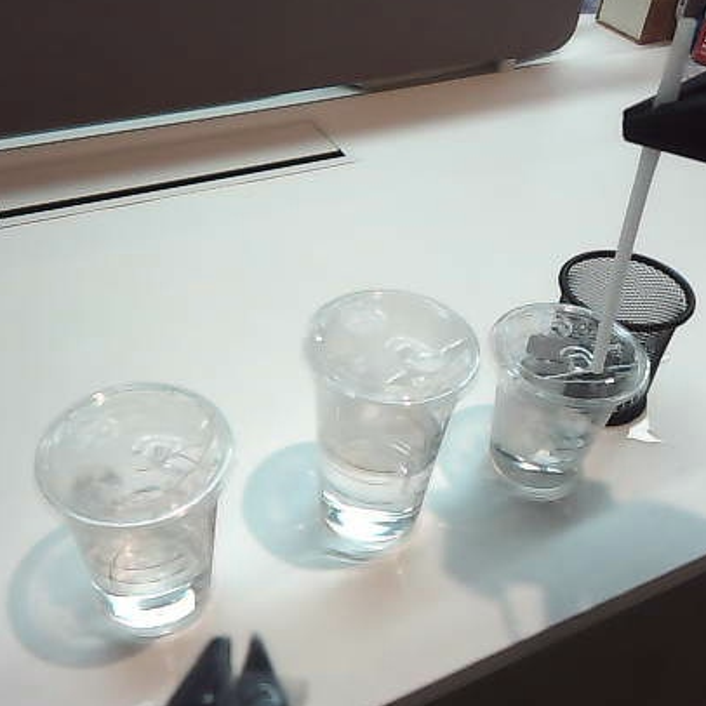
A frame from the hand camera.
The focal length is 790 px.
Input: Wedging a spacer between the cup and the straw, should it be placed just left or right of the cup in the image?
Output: Right.
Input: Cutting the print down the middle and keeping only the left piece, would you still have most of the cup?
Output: Yes.
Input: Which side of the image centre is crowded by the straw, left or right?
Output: Right.
